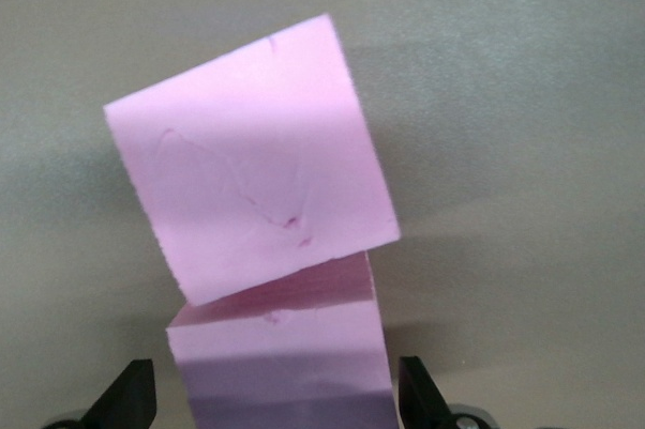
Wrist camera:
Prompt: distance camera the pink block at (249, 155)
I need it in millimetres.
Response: 108 mm

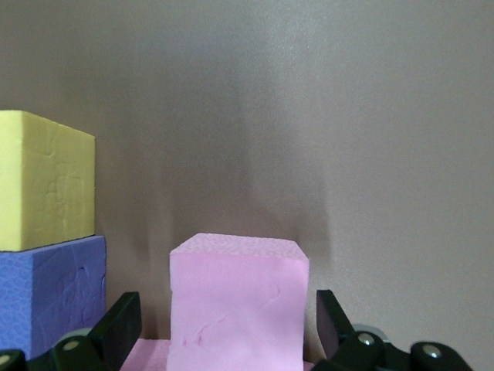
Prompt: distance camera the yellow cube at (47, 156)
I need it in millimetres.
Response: 149 mm

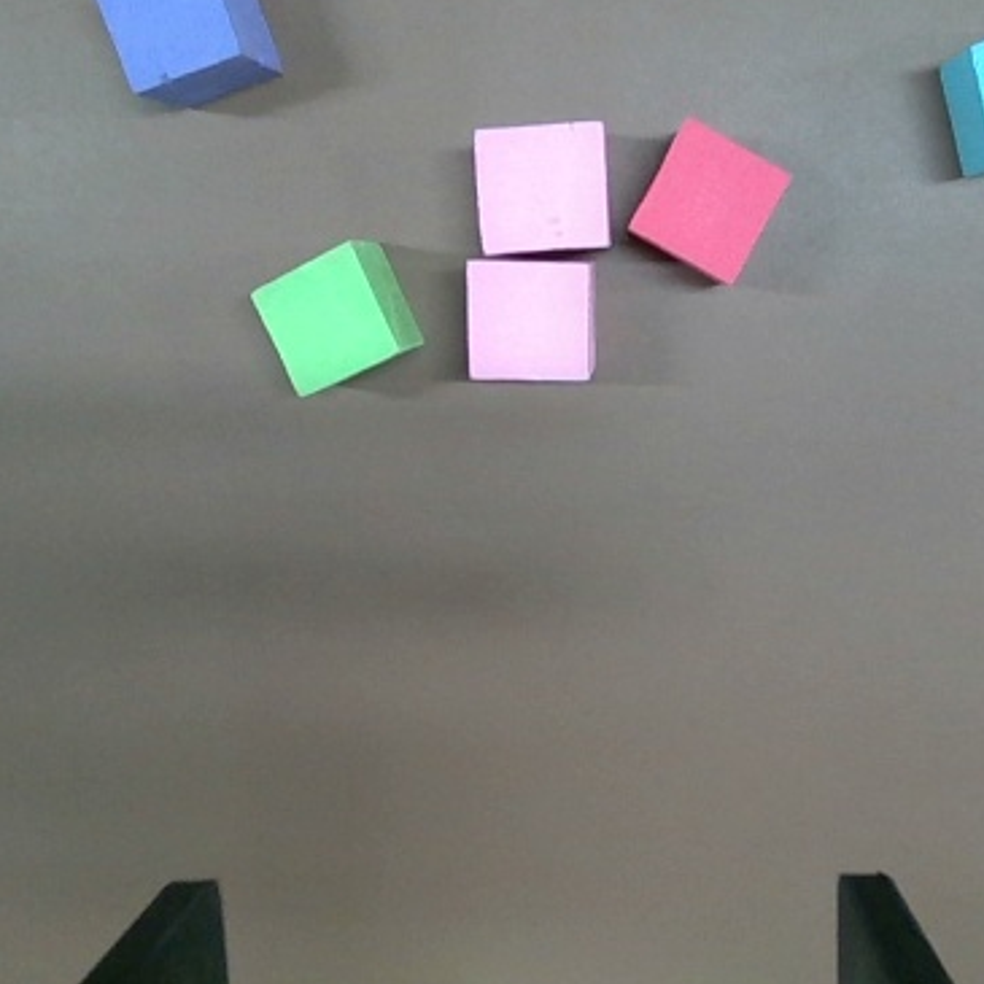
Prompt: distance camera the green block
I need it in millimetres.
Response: 532 mm

